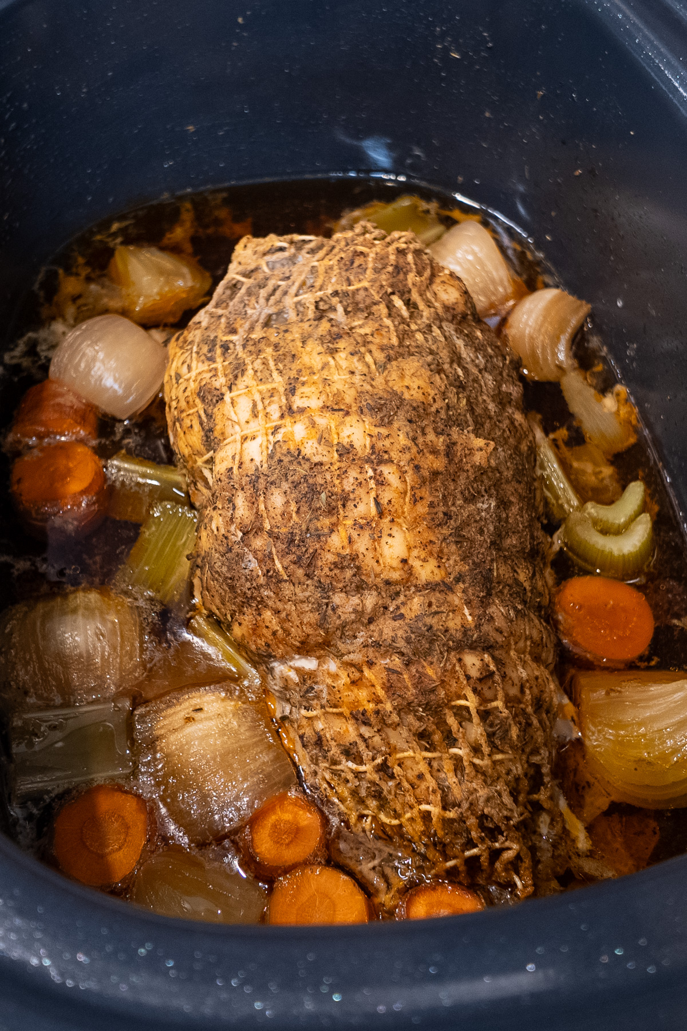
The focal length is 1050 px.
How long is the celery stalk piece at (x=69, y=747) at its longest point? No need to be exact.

4 cm

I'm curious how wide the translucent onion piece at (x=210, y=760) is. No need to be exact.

5 cm

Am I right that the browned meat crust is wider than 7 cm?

yep

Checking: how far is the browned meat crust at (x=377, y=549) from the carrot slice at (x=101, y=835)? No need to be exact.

12 cm

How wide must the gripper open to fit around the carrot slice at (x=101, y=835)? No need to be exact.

3 cm

